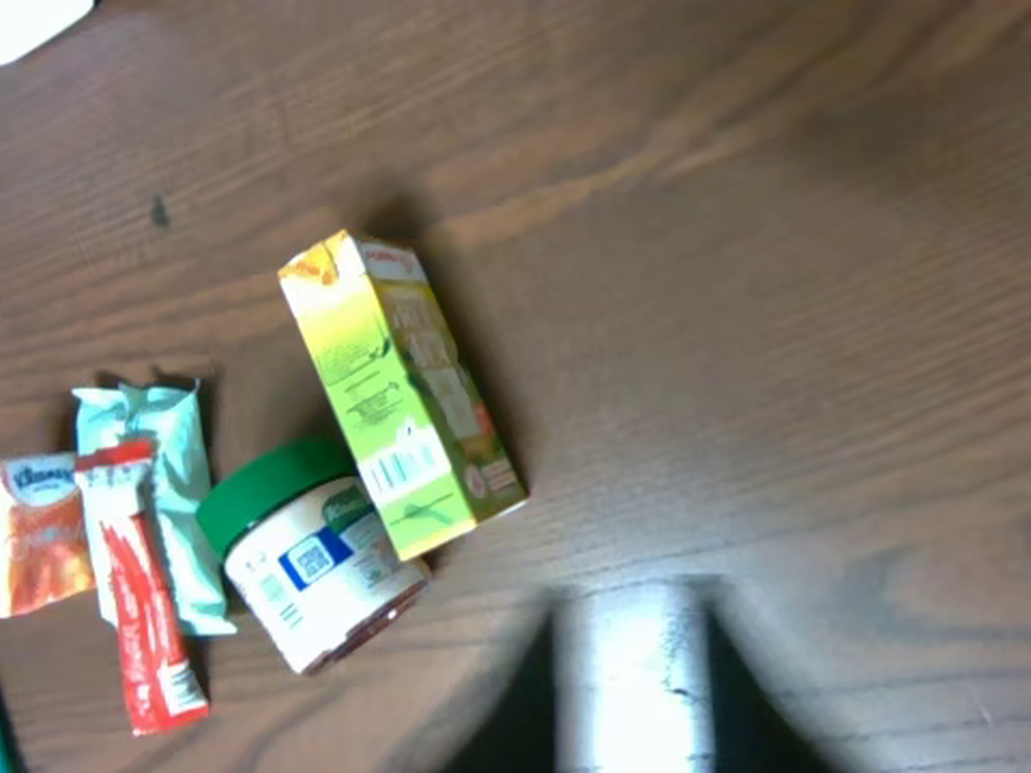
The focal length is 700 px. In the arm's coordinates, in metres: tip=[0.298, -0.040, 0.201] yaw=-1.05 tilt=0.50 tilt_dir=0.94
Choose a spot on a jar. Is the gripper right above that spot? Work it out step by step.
Jar: at (288, 522)
Spot straight below the gripper: (723, 475)
Gap right in the picture ~ -0.169 m
Gap up in the picture ~ -0.019 m
Picture right, in the arm's axes = (cos(yaw), sin(yaw)) = (cos(-1.05), sin(-1.05)) = (0.498, -0.867)
Picture up, in the arm's axes = (-sin(yaw), cos(yaw)) = (0.867, 0.498)
Move = gap right * picture right + gap up * picture up = -0.169 * (0.498, -0.867) + (-0.019) * (0.867, 0.498) = (-0.101, 0.137) m
Target = tip + move = (0.298, -0.040) + (-0.101, 0.137) = (0.197, 0.097) m
Distance to move = sqrt((-0.101)**2 + 0.137**2) = 0.170 m
Lined up (within 0.02 m)? 0.170 >= 0.02, so no
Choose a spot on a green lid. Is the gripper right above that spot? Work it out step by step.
Green lid: at (308, 462)
Spot straight below the gripper: (723, 475)
Gap right in the picture ~ -0.170 m
Gap up in the picture ~ 0.004 m
Picture right, in the arm's axes = (cos(yaw), sin(yaw)) = (cos(-1.05), sin(-1.05)) = (0.498, -0.867)
Picture up, in the arm's axes = (-sin(yaw), cos(yaw)) = (0.867, 0.498)
Move = gap right * picture right + gap up * picture up = -0.170 * (0.498, -0.867) + 0.004 * (0.867, 0.498) = (-0.081, 0.149) m
Target = tip + move = (0.298, -0.040) + (-0.081, 0.149) = (0.217, 0.109) m
Distance to move = sqrt((-0.081)**2 + 0.149**2) = 0.170 m
Lined up (within 0.02 m)? 0.170 >= 0.02, so no
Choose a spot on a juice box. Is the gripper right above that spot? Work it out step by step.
Juice box: at (437, 471)
Spot straight below the gripper: (723, 475)
Gap right in the picture ~ -0.106 m
Gap up in the picture ~ 0.003 m
Picture right, in the arm's axes = (cos(yaw), sin(yaw)) = (cos(-1.05), sin(-1.05)) = (0.498, -0.867)
Picture up, in the arm's axes = (-sin(yaw), cos(yaw)) = (0.867, 0.498)
Move = gap right * picture right + gap up * picture up = -0.106 * (0.498, -0.867) + 0.003 * (0.867, 0.498) = (-0.050, 0.093) m
Target = tip + move = (0.298, -0.040) + (-0.050, 0.093) = (0.248, 0.053) m
Distance to move = sqrt((-0.050)**2 + 0.093**2) = 0.106 m
Lined up (within 0.02 m)? 0.106 >= 0.02, so no
